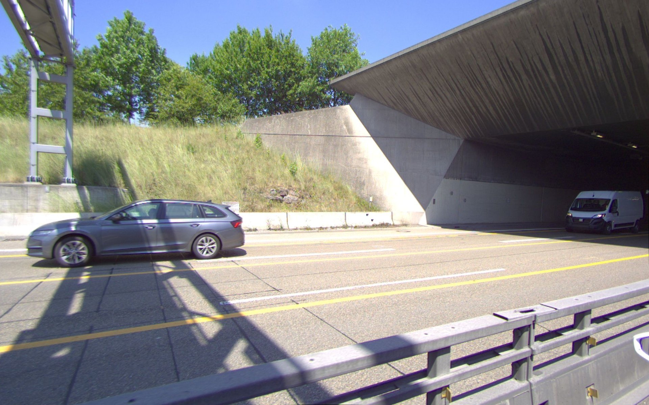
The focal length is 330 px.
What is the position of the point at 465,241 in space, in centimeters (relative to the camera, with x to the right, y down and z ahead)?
(541, 139, 1296)

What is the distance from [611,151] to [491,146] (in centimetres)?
943

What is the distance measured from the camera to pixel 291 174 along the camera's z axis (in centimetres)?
2160

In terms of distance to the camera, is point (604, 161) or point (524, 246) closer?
point (524, 246)

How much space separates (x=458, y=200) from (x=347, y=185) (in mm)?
7930

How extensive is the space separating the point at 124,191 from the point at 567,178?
118ft

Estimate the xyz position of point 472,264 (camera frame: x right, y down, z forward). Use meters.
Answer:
(3.61, 1.43, 8.27)

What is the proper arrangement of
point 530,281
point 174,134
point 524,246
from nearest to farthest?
point 530,281 < point 524,246 < point 174,134

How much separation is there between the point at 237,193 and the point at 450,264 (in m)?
13.0

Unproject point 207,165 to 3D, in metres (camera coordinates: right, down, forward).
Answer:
(-7.19, -2.27, 19.99)

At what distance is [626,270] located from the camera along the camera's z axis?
26.0ft

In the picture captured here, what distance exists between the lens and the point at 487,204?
25.3 metres

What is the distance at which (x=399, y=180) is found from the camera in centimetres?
2251

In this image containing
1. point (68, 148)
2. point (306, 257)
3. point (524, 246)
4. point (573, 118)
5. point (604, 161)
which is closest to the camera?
point (306, 257)

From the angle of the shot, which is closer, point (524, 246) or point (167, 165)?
point (524, 246)

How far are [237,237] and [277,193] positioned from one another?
11619mm

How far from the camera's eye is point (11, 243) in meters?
10.3

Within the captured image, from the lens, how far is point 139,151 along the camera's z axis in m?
19.2

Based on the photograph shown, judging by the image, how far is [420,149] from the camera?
2321cm

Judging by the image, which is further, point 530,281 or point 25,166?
point 25,166

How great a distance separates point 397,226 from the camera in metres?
19.2

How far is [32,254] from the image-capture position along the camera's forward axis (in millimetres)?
8462

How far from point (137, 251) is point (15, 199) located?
10.3m
